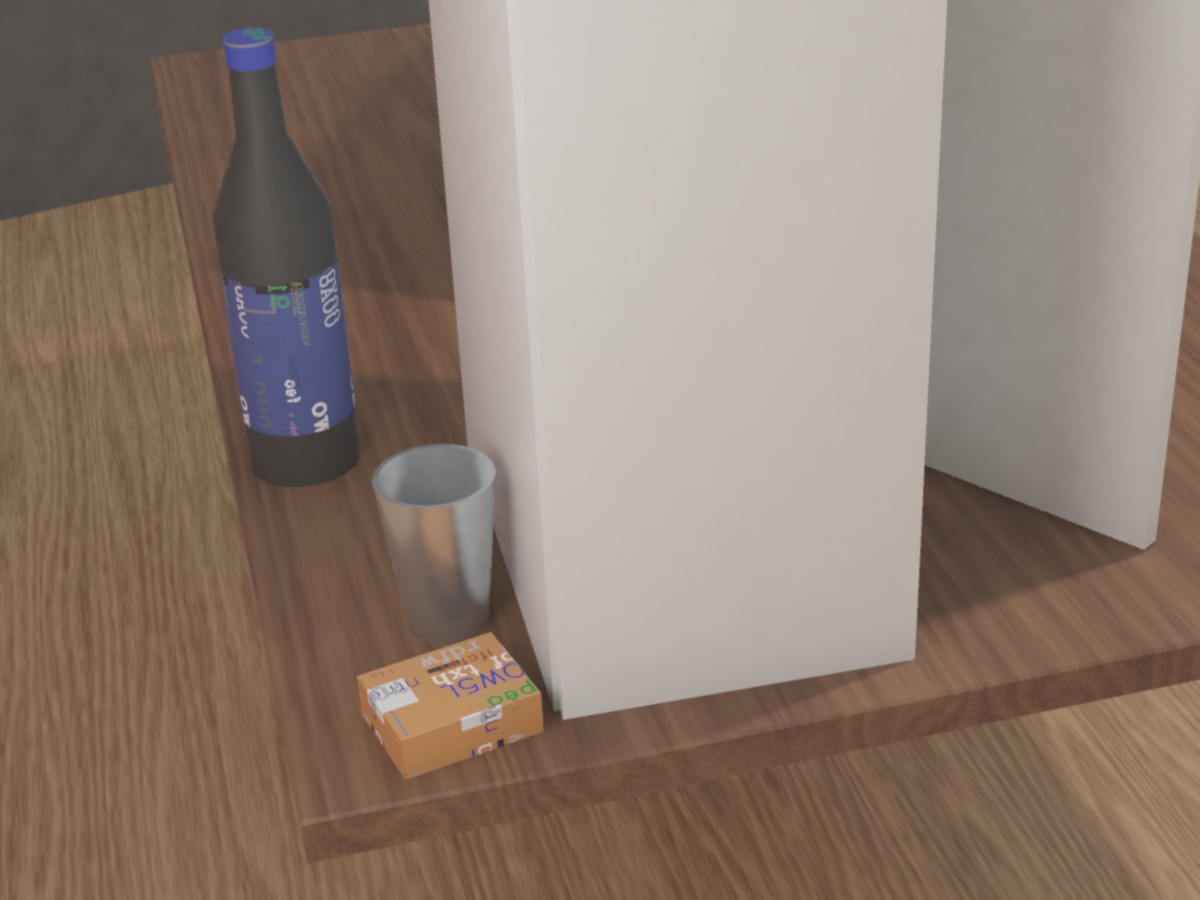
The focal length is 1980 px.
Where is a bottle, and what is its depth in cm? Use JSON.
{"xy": [281, 286], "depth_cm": 125.5}
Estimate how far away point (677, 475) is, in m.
1.04
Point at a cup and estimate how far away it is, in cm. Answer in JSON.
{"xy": [439, 537], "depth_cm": 112.2}
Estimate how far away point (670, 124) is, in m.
0.94
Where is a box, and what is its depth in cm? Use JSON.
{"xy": [450, 705], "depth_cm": 107.3}
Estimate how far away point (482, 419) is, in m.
1.25
